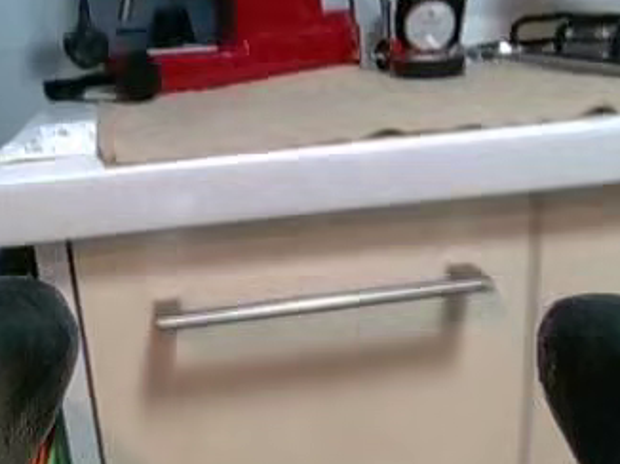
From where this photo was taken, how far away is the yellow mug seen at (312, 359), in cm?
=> I don't see the yellow mug anywhere in the frame.
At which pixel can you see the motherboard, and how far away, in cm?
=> No motherboard in view, so I can't say.
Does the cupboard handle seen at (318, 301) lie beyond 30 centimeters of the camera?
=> Yes
